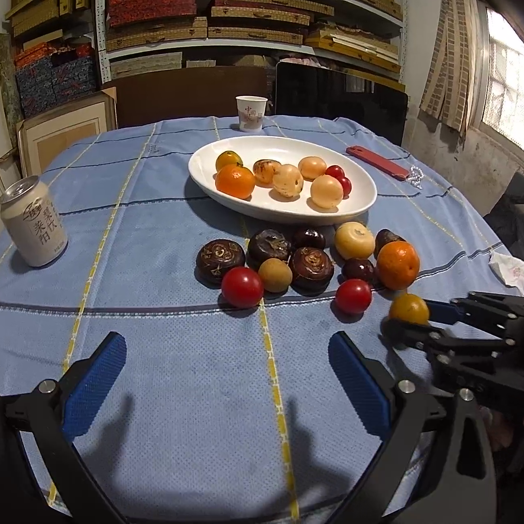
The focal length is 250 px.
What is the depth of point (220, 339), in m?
0.179
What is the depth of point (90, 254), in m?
0.240
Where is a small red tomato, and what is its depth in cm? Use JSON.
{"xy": [242, 288], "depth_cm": 18.1}
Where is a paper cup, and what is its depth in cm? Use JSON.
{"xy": [251, 108], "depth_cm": 46.9}
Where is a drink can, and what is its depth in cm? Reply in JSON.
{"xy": [29, 215], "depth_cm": 18.4}
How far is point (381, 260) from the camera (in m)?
0.200
